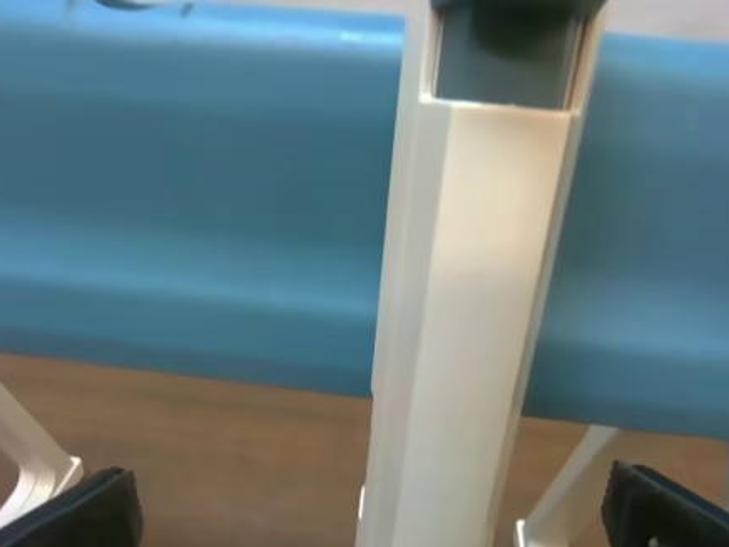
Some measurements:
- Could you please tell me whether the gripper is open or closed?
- The gripper is open.
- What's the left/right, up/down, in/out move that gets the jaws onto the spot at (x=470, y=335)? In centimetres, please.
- right by 1.3 cm / up by 3.5 cm / back by 0.9 cm
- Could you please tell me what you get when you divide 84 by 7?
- Dividing 84 by 7 gives 12.
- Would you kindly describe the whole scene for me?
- A smooth, shiny blue surface stretches across the view from left to right, with a brown surface below it. A pale, long upright piece with a dark panel near its top stands in front of the blue. Parts of the gripper show along the bottom edge.
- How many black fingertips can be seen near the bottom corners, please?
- Two black fingertips.
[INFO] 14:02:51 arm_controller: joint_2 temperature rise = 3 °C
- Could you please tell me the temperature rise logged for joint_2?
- The logged temperature rise for joint_2 is 3 °C.
